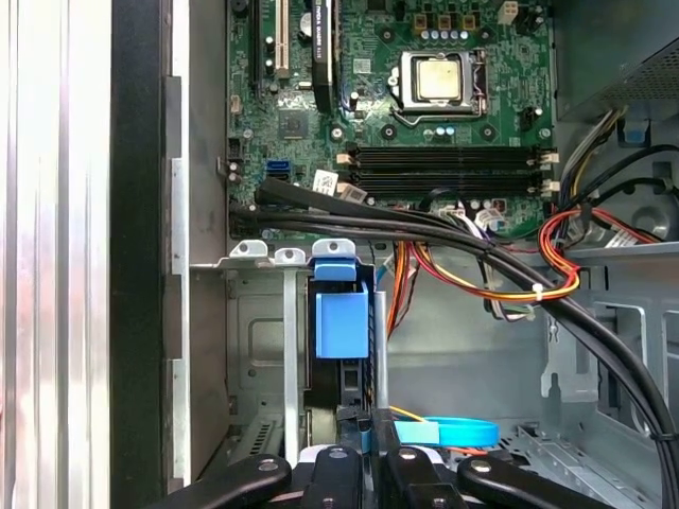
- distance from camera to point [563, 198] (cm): 30.4
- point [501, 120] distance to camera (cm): 31.5
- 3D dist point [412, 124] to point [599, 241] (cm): 15.9
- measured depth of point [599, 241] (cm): 29.7
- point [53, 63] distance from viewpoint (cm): 32.7
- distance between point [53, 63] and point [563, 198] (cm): 40.5
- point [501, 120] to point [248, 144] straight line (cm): 19.1
